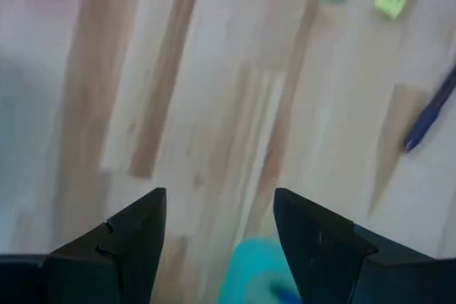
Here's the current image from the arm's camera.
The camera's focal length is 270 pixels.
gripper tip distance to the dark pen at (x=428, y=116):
23 centimeters
